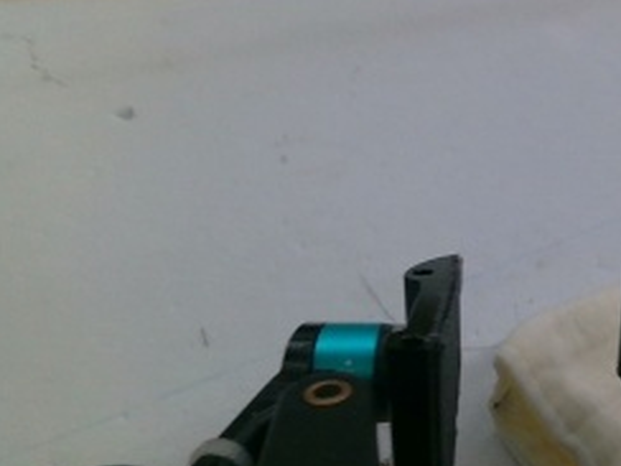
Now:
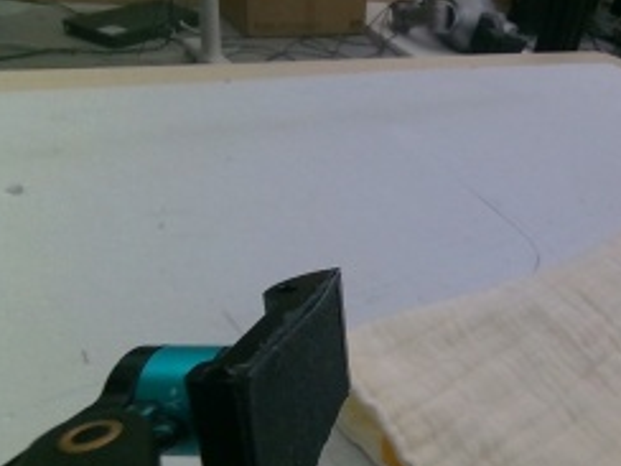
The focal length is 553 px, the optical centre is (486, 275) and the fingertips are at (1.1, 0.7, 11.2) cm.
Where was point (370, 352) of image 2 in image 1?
[550, 355]
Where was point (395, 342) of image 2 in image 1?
[586, 342]
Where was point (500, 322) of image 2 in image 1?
out of view
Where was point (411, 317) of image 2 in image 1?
[603, 305]
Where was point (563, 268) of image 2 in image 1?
out of view
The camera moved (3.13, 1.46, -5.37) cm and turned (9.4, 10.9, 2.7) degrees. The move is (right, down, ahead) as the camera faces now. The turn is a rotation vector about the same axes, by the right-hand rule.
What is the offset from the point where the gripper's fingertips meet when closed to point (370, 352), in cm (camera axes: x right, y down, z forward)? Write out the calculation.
Match in image 1: (550, 355)
Lens distortion: small
Corrected for the turn = (550, 355) rotated by (-9.4, -10.9, -2.7) degrees = (451, 450)
Shift in y = 450 - 352 = 98 px
Pixels from centre = 450 - 275 = 175 px
Depth = (focal length * move down - pixels from centre * move ahead) / shift = (553 * 1.46 - 175 * (-5.37)) / 98 = (807.38 - (-939.75)) / 98 = 1747.13 / 98 = 17.8 cm
Right of the camera = (x - centre x) * depth / focal length = (370 - 486) * 17.8 / 553 = -3.7 cm
Down from the camera = (y - centre y) * depth / focal length = (352 - 275) * 17.8 / 553 = 2.5 cm
Offset = (right, down, depth) - fingertips = (-3.7, 2.5, 17.8) - (1.1, 0.7, 11.2) = (-4.8, 1.8, 6.6) cm
Between the fingers? no
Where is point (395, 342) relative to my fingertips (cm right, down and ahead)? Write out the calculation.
Match in image 1: (586, 342)
Lens distortion: small
Corrected for the turn = (586, 342) rotated by (-9.4, -10.9, -2.7) degrees = (486, 433)
Shift in x = 486 - 395 = 91 px
Pixels from centre = 486 - 486 = 0 px
Depth = (focal length * move right - pixels from centre * move ahead) / shift = (553 * 3.13 - 0 * (-5.37)) / 91 = (1730.89 - 0) / 91 = 1730.89 / 91 = 19.0 cm
Right of the camera = (x - centre x) * depth / focal length = (395 - 486) * 19.0 / 553 = -3.1 cm
Down from the camera = (y - centre y) * depth / focal length = (342 - 275) * 19.0 / 553 = 2.3 cm
Offset = (right, down, depth) - fingertips = (-3.1, 2.3, 19.0) - (1.1, 0.7, 11.2) = (-4.2, 1.6, 7.8) cm
Between the fingers? no
